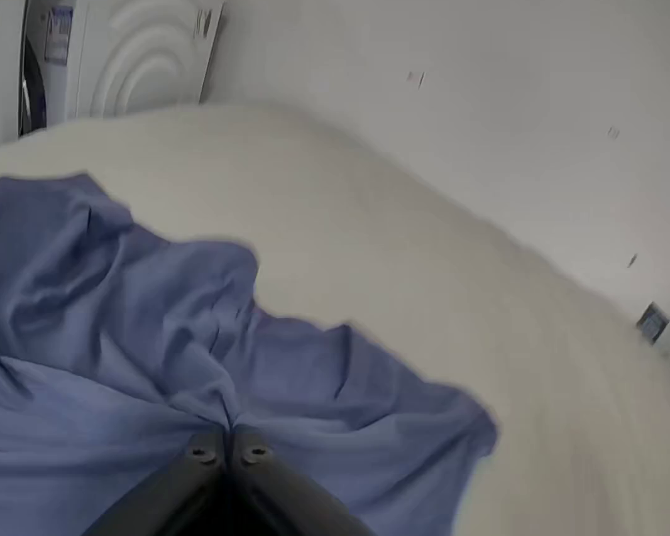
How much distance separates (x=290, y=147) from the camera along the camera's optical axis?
68.4 centimetres

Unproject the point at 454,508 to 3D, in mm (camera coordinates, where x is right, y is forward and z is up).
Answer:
(95, 210, -162)

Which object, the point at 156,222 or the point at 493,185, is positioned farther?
the point at 493,185

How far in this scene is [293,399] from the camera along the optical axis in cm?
22.6

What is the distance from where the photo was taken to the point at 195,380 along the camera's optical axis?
0.648 feet

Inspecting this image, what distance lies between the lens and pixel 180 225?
32.0cm

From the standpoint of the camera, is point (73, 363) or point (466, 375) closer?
point (73, 363)

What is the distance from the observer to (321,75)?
101.5 cm

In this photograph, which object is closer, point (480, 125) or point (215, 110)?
point (215, 110)

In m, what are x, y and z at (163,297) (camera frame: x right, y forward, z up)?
(-0.117, 0.224, -0.021)

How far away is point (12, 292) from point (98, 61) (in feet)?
1.967

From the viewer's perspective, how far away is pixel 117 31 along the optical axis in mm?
513

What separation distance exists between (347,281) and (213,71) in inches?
41.07

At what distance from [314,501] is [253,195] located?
40.9 cm

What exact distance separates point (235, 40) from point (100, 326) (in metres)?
1.142

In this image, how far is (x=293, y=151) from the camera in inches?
26.30

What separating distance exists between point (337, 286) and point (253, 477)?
11.29 inches

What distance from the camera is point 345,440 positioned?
21.4cm

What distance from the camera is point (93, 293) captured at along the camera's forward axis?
195mm

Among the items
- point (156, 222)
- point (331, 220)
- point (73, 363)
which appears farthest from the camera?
point (331, 220)

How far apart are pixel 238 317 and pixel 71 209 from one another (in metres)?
0.161

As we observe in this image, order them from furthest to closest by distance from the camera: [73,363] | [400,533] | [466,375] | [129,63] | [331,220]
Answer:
1. [129,63]
2. [331,220]
3. [466,375]
4. [400,533]
5. [73,363]

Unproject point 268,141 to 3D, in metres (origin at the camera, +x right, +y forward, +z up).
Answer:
(-0.121, 0.658, 0.246)
